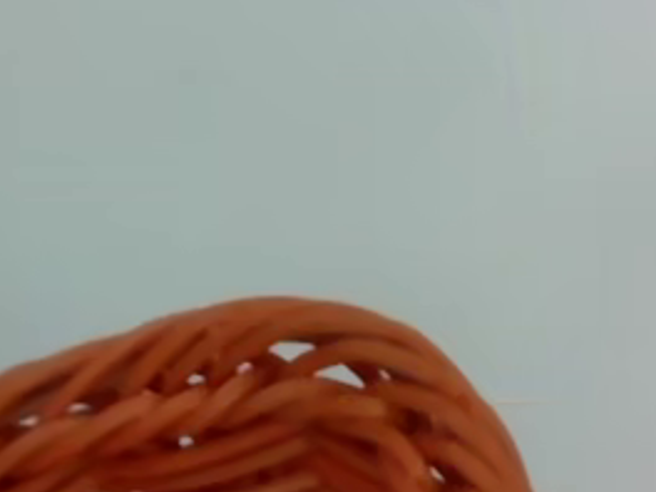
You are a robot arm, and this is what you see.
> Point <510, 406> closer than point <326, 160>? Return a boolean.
True
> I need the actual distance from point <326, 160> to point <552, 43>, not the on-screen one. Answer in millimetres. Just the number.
86
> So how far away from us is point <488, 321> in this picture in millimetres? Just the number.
415
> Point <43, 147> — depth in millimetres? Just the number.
500
